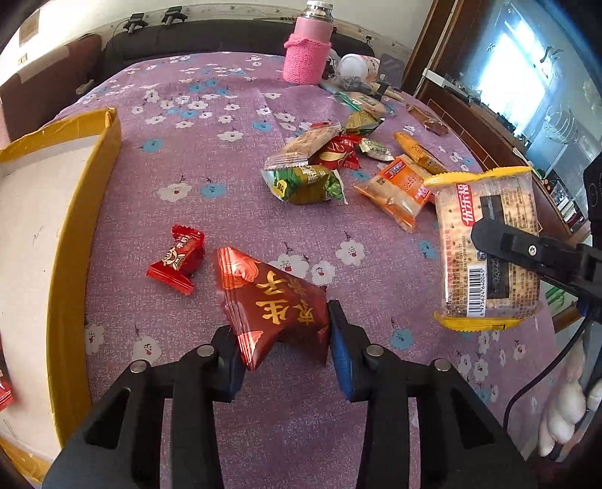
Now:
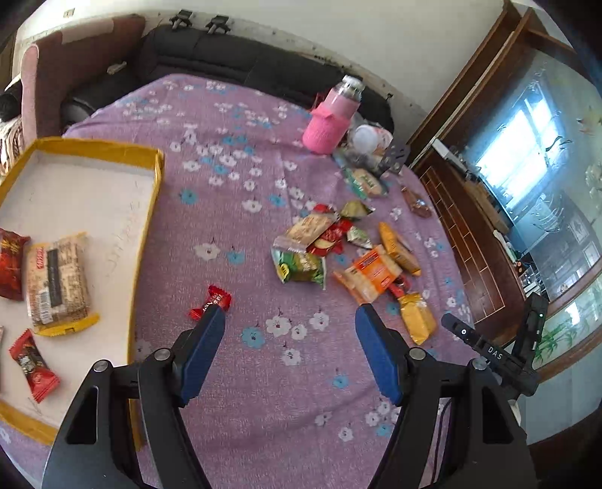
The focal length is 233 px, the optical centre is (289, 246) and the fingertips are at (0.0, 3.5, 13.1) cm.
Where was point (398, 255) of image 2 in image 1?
[429, 161]
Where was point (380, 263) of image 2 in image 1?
[411, 172]
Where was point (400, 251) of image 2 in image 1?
[429, 157]
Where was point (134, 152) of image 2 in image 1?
[87, 120]
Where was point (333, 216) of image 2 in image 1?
[336, 126]
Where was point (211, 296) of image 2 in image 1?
[175, 239]
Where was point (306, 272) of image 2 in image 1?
[314, 184]
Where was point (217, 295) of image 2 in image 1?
[182, 237]
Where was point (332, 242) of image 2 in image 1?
[342, 153]
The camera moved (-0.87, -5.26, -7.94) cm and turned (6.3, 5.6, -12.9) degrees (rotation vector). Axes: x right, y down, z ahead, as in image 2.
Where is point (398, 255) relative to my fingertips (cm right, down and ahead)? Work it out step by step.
In image 1: (429, 161)
Lens distortion: too large to triangulate
Depth: about 33.6 cm
Right of the camera: about 17.0 cm
Down from the camera: about 1.4 cm
Offset = (right, down, depth) - fingertips = (17.0, 1.4, 33.6) - (0.0, 3.5, 13.1) = (17.0, -2.1, 20.5) cm
Is that point where the fingertips would close? no
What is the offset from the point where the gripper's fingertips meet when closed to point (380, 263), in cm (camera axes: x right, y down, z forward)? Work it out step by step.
In image 1: (411, 172)
Lens distortion: too large to triangulate
Depth: about 32.5 cm
Right of the camera: about 13.5 cm
Down from the camera: about 2.5 cm
Offset = (right, down, depth) - fingertips = (13.5, 2.5, 32.5) - (0.0, 3.5, 13.1) = (13.5, -1.0, 19.4) cm
Is that point where the fingertips would close? no
